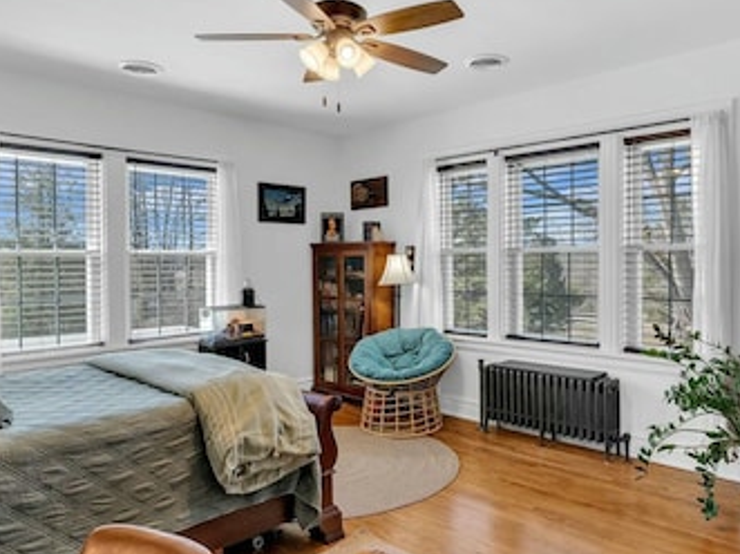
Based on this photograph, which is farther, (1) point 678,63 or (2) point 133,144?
(2) point 133,144

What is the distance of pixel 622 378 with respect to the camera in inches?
154

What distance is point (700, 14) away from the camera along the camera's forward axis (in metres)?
2.91

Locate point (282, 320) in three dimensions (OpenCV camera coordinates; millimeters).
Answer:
(-780, 396, 5604)

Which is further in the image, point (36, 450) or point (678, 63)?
point (678, 63)

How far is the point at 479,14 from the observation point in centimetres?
296

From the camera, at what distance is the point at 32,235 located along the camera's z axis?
430 centimetres

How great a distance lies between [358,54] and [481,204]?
2496mm

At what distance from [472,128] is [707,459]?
9.71 ft

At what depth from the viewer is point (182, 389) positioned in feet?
8.81

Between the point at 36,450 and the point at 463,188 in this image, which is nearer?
the point at 36,450

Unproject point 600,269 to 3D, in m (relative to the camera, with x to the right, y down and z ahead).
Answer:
(1.63, -0.06, 4.01)

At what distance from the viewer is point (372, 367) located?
471 cm

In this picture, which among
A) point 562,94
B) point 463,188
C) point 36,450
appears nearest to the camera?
point 36,450

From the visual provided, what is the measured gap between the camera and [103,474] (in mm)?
2315

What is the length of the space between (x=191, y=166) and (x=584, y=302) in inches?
130

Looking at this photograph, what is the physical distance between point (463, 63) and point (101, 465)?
2961mm

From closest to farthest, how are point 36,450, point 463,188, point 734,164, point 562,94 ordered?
point 36,450, point 734,164, point 562,94, point 463,188

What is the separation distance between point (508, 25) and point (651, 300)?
2.04 metres

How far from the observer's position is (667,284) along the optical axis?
374 cm

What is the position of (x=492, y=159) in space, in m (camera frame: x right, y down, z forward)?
(1.00, -0.94, 4.63)

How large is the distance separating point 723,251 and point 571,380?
129 centimetres

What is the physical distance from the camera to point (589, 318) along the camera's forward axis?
13.7 feet
